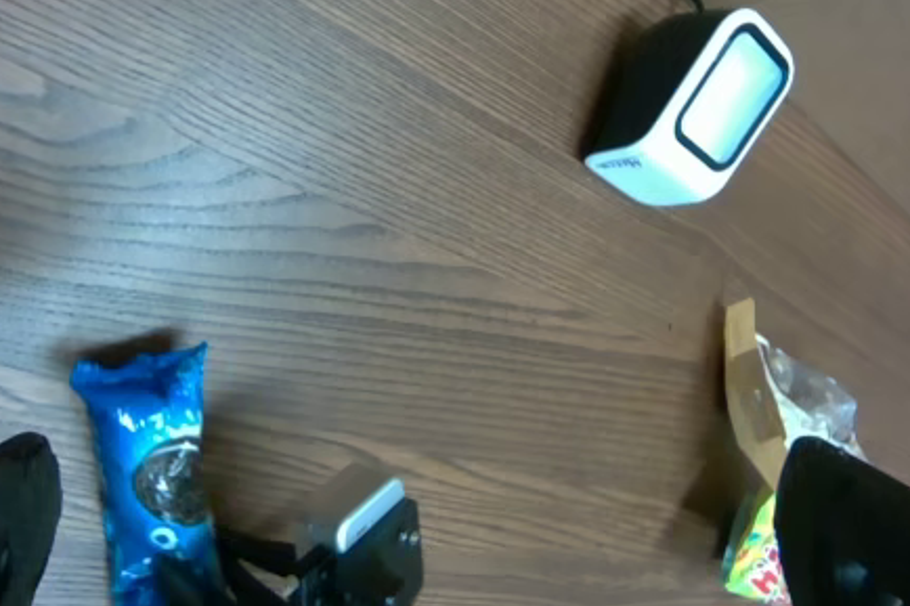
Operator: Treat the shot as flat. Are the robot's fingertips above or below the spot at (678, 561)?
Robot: Above
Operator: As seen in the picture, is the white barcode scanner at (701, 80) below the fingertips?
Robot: No
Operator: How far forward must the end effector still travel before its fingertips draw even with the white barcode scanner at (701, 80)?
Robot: 35.1 cm
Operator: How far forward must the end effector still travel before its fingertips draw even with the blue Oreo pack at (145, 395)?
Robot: 16.2 cm
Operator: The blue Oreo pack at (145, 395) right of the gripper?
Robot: No
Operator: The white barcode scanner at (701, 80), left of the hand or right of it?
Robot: Right
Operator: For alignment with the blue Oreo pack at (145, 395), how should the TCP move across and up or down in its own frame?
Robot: 11.3 cm to the left, 12.0 cm down
